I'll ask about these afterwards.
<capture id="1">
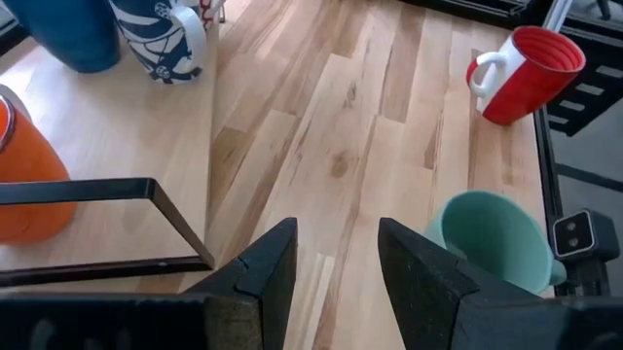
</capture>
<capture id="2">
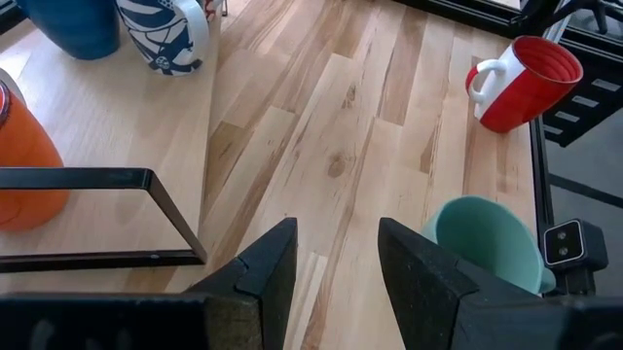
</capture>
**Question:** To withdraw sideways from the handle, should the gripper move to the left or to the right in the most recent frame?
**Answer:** left

